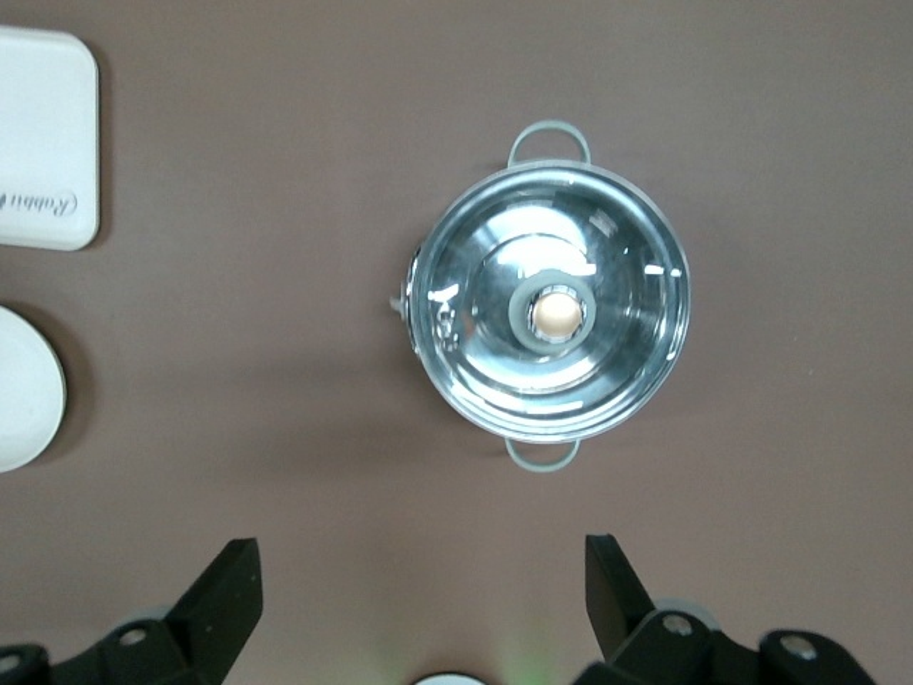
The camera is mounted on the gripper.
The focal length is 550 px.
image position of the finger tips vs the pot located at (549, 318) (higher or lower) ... lower
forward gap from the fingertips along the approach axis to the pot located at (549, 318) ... 0.268 m
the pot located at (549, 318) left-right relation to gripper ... right
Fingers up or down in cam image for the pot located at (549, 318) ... up
